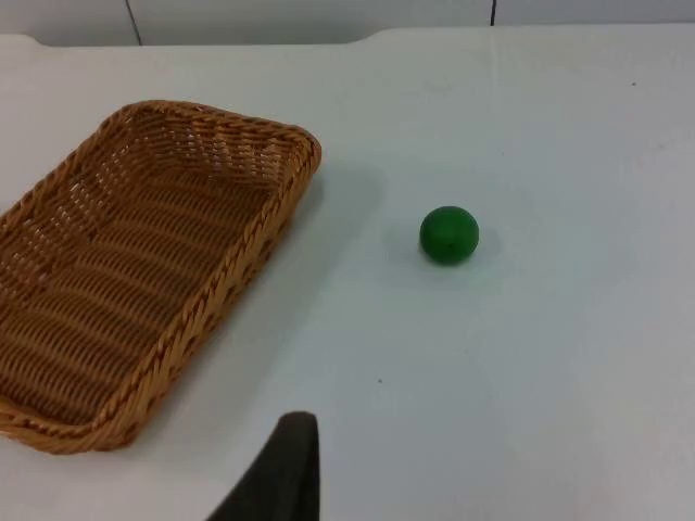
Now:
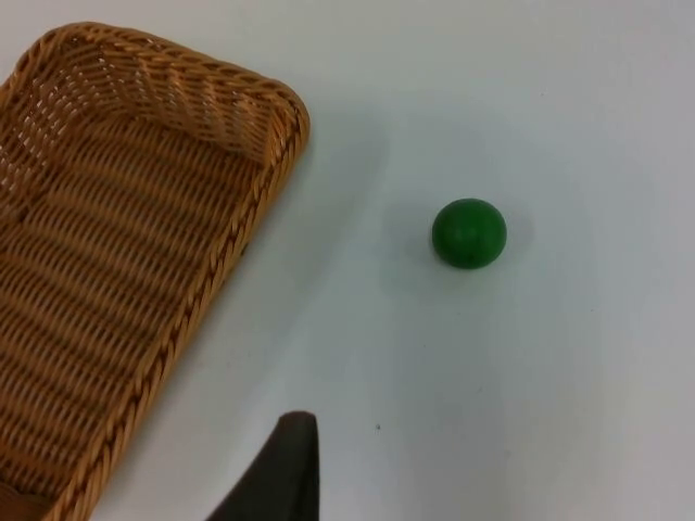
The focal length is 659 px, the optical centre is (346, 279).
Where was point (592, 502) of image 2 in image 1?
[563, 426]
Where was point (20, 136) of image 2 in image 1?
[97, 175]
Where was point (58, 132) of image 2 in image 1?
[125, 179]
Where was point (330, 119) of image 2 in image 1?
[337, 172]
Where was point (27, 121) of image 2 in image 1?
[103, 165]
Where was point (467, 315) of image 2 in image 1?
[450, 296]
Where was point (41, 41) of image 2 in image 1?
[120, 111]
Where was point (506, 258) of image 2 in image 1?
[480, 257]
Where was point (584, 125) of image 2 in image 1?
[536, 171]
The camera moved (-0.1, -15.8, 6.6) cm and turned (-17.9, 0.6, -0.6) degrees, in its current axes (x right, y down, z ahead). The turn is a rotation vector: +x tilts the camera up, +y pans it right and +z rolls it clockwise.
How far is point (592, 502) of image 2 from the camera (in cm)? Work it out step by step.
Same point in image 1: (563, 426)
Lens distortion: small
Without the rotation = (563, 426) rotated by (17.9, -0.6, 0.6) degrees = (551, 220)
Shift in y = 220 - 502 = -282 px
Pixels from centre = 220 - 279 = -59 px
Depth = (focal length * move down - pixels from centre * move ahead) / shift = (659 * (-15.8) - (-59) * 6.6) / (-282) = (-10412.2 - (-389.4)) / (-282) = -10022.8 / (-282) = 35.5 cm
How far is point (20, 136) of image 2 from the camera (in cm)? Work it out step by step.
Same point in image 1: (97, 175)
Lens distortion: small
Without the rotation = (97, 175) rotated by (17.9, -0.6, 0.6) degrees = (64, -59)
Shift in y = -59 - 136 = -195 px
Pixels from centre = -59 - 279 = -338 px
Depth = (focal length * move down - pixels from centre * move ahead) / shift = (659 * (-15.8) - (-338) * 6.6) / (-195) = (-10412.2 - (-2230.8)) / (-195) = -8181.4 / (-195) = 42.0 cm
